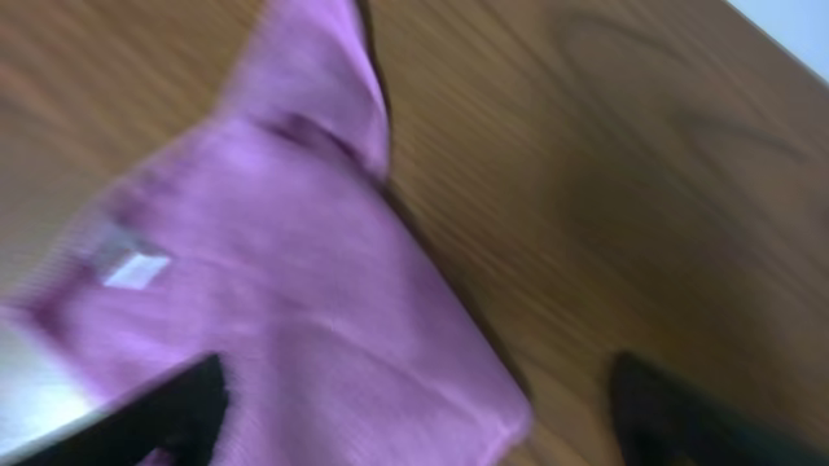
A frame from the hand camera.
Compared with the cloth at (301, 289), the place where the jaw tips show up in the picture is lower.
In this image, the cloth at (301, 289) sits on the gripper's left.
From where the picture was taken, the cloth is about 8.9 inches away.
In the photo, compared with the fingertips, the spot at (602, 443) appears lower.
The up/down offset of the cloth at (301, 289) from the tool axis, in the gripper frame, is 2.0 inches down.
